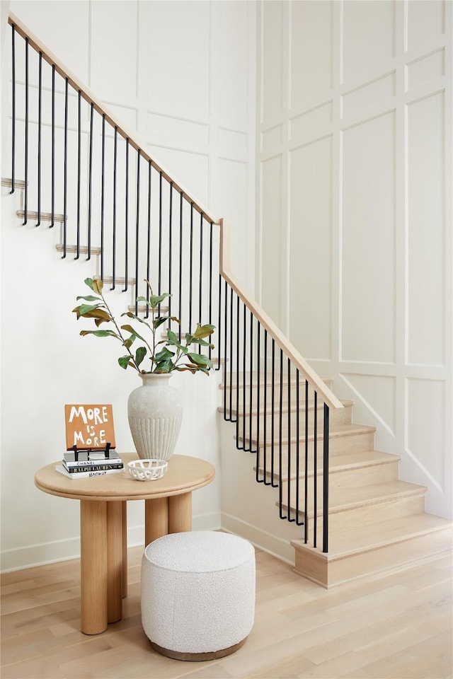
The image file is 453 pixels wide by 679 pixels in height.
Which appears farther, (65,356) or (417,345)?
(417,345)

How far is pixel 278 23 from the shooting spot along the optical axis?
17.6ft

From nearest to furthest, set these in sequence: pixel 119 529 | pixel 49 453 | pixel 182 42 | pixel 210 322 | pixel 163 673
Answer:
pixel 163 673 → pixel 119 529 → pixel 49 453 → pixel 210 322 → pixel 182 42

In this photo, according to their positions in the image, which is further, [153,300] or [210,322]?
[210,322]

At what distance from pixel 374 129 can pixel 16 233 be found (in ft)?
9.00

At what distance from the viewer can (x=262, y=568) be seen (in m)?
3.23

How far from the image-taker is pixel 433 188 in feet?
12.8

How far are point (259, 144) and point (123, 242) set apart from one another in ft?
6.01

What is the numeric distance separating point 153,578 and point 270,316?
11.2 ft

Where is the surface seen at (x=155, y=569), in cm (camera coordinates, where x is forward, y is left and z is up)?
(229, 28, -91)

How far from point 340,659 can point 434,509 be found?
69.5 inches

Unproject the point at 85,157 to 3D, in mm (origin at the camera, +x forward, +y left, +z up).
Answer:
(4512, 1094, 1412)

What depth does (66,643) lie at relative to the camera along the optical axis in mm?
2414

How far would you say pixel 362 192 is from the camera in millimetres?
4469

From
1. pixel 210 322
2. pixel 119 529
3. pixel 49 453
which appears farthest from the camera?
pixel 210 322

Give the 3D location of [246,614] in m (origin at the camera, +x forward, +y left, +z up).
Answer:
(2.34, -0.08, -1.11)

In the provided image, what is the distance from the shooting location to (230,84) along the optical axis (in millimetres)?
5406

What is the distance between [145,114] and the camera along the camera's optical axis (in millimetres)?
4824

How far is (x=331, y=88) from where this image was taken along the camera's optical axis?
476 centimetres

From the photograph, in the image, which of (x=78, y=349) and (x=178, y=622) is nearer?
(x=178, y=622)

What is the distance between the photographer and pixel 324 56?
486 centimetres

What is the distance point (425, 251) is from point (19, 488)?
117 inches

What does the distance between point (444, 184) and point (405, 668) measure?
289 cm
